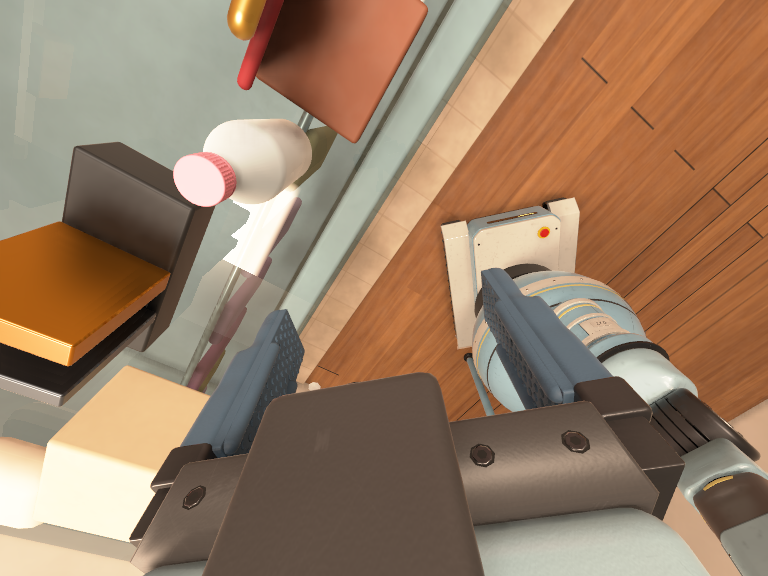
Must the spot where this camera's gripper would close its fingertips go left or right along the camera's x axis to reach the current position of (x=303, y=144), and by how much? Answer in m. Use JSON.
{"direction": "left", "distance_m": 0.094}

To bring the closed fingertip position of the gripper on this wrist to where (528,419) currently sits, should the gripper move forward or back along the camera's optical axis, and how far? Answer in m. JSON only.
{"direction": "back", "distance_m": 0.092}

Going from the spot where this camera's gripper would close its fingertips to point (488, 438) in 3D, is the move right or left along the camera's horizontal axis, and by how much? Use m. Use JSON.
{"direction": "right", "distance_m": 0.020}

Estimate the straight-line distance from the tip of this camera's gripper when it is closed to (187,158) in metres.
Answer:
0.17

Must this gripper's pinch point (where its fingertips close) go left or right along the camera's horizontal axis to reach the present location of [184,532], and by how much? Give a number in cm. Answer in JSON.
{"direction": "left", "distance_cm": 4.0}

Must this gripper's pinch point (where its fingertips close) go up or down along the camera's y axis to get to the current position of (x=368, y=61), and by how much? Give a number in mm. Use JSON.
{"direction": "up", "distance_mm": 237}

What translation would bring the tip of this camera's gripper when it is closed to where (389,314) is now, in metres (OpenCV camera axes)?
(0.027, 0.125, 1.472)

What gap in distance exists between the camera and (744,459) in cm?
43.8

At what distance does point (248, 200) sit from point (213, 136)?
54 millimetres

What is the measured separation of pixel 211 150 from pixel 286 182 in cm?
7.6

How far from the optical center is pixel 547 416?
6.6 cm

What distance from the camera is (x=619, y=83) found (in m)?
1.16

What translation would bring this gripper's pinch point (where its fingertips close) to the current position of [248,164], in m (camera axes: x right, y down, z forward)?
(-0.108, -0.110, 0.089)

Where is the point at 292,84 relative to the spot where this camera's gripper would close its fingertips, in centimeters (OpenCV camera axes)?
(-9.5, -22.0, 16.1)

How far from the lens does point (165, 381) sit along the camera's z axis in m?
0.58

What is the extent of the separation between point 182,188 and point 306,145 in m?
0.20

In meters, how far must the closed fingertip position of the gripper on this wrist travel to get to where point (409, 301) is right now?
1.44

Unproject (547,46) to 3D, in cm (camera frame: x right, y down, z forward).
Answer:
(57.3, -84.7, 109.8)

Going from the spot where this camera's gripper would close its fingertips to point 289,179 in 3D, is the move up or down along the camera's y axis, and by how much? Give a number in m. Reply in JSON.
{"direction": "up", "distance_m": 0.121}

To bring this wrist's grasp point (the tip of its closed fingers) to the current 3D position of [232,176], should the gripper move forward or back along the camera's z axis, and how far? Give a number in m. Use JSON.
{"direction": "forward", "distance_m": 0.065}
